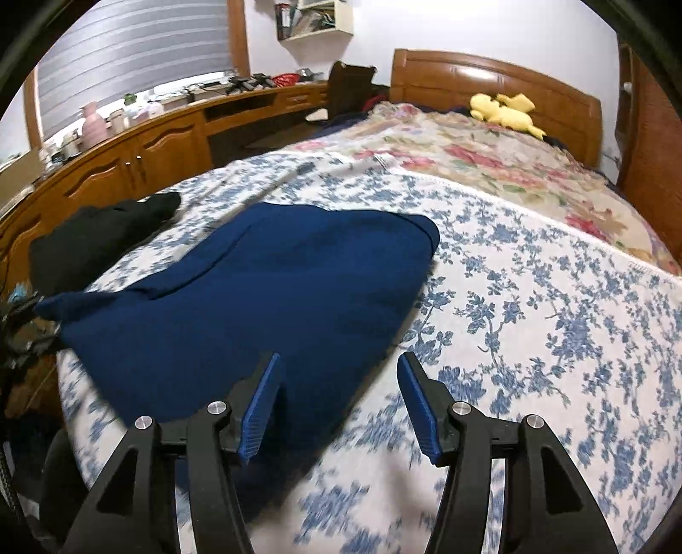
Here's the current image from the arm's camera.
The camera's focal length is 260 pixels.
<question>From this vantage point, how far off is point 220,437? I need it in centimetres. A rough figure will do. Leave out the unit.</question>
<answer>6</answer>
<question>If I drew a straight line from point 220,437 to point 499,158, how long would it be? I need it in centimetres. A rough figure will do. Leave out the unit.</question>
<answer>86</answer>
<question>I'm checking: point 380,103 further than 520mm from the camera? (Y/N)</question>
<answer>Y</answer>
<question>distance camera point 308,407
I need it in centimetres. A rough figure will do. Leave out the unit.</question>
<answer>11</answer>
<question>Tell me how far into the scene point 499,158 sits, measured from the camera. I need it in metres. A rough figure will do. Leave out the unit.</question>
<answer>0.61</answer>
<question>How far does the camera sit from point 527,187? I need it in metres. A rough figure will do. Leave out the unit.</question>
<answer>0.41</answer>
